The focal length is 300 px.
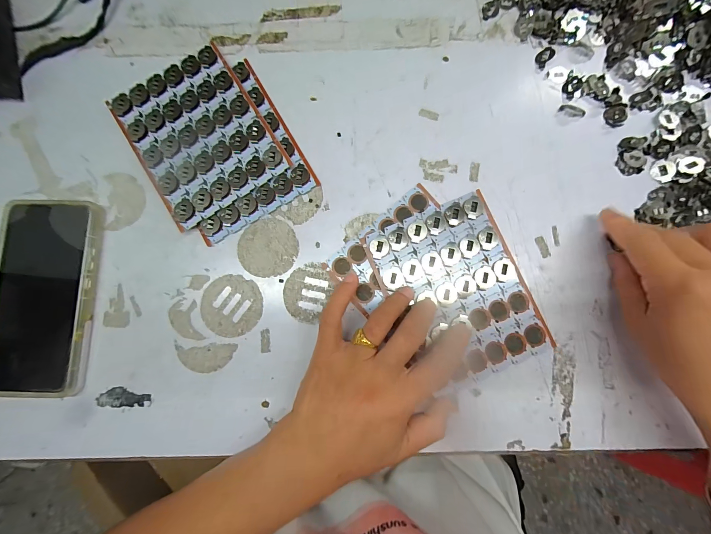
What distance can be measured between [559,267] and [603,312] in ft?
0.17

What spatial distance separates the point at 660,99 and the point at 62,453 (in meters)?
0.62

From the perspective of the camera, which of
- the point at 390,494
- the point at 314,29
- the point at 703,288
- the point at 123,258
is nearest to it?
the point at 703,288

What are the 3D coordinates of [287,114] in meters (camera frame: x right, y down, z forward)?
(-0.065, -0.147, 0.288)

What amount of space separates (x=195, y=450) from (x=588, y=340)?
0.35 meters

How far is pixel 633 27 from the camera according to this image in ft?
0.95

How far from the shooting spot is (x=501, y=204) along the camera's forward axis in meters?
0.28

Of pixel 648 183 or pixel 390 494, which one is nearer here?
pixel 390 494

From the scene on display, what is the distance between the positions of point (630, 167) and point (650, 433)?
9.14 inches

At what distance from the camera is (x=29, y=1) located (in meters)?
0.32

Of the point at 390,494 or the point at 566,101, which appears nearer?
the point at 390,494

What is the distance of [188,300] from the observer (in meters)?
0.27

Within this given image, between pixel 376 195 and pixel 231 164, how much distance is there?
13.6 cm

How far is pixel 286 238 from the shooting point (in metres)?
0.28

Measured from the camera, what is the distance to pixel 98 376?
259 mm

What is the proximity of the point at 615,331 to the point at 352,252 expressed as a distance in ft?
0.78

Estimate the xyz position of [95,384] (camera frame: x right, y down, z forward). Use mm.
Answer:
(-224, 101, 259)

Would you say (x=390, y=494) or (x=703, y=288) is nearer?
(x=703, y=288)

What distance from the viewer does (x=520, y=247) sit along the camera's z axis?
0.889ft

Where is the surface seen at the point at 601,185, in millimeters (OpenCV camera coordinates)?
(229, -76, 280)

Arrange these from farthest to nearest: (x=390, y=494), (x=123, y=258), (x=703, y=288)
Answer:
(x=123, y=258) → (x=390, y=494) → (x=703, y=288)

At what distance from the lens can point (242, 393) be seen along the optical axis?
0.26 meters

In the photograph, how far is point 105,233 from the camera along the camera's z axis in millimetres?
277
